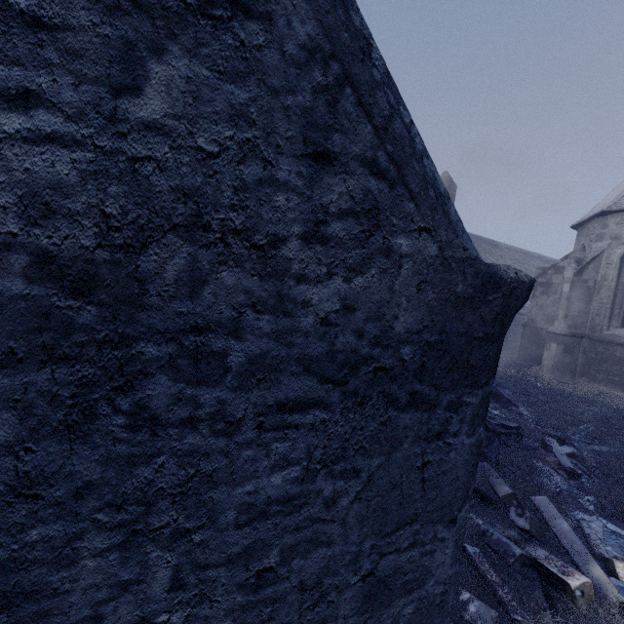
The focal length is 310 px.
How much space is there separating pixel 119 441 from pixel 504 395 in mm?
11082

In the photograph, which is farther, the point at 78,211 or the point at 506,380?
the point at 506,380

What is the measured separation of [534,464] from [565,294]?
10.6 meters

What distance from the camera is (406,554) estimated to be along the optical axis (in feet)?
5.84

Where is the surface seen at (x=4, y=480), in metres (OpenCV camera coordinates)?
(-0.99, 0.54, 1.00)

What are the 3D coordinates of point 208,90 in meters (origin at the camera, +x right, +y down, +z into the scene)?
(-0.35, -0.76, 1.07)

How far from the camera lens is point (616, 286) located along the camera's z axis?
12609mm

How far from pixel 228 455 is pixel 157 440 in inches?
11.4

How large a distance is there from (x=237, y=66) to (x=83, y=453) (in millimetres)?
1451

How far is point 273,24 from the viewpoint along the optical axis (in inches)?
44.1

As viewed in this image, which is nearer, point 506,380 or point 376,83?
point 376,83

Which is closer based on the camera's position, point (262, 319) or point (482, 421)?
point (262, 319)

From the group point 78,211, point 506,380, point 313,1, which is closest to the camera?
point 78,211

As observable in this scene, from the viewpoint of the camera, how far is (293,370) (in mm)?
1354

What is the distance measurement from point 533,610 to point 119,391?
3.98m

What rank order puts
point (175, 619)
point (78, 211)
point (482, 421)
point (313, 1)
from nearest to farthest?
point (78, 211), point (313, 1), point (175, 619), point (482, 421)

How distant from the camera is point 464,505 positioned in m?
2.02

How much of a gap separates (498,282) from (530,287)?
13.8 inches

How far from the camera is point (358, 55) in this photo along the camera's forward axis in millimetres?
1272

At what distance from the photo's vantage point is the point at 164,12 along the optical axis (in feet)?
3.24

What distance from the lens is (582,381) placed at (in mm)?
13164

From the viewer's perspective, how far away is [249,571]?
1411 millimetres

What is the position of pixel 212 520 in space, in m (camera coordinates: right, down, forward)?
(-0.42, 0.87, 1.31)
